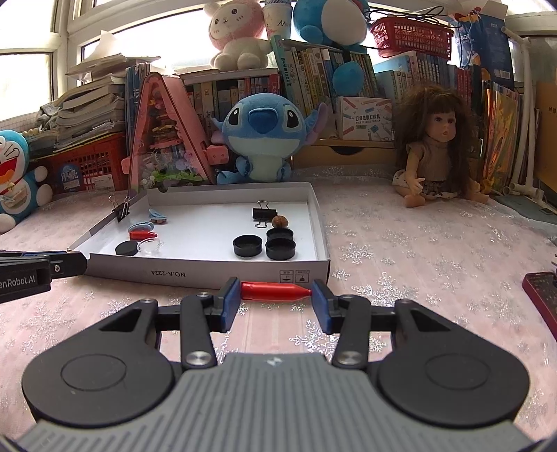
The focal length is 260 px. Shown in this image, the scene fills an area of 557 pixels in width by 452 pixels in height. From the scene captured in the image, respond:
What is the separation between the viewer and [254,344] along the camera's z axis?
7.20 inches

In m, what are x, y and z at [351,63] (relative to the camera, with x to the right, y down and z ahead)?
(0.165, -0.340, 0.466)

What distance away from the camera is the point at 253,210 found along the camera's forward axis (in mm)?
369

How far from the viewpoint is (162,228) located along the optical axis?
1.173 ft

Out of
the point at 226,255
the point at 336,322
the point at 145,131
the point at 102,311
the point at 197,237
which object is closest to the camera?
the point at 336,322

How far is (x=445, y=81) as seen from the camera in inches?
18.65

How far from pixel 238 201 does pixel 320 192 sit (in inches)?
5.85

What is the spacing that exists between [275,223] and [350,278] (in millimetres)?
128

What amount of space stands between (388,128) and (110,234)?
56.8cm

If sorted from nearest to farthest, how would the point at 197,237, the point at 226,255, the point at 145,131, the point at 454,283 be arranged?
the point at 454,283 → the point at 226,255 → the point at 197,237 → the point at 145,131

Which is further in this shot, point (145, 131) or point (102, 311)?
point (145, 131)

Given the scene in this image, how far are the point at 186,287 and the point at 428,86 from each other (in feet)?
1.668

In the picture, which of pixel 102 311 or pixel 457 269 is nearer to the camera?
pixel 102 311

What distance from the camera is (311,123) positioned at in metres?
0.470

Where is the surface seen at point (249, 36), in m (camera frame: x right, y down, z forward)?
(-0.061, -0.448, 0.512)

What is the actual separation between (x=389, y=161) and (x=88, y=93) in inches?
27.46

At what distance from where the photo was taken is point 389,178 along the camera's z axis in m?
0.513

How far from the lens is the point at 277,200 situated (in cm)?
42.9

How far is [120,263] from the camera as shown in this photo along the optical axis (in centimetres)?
23.2

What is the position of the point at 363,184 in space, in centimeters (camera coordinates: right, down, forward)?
(17.6, -7.4, 49.5)

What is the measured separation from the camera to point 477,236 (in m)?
0.298

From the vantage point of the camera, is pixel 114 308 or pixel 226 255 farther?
pixel 226 255

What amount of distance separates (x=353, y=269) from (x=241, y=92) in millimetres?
444
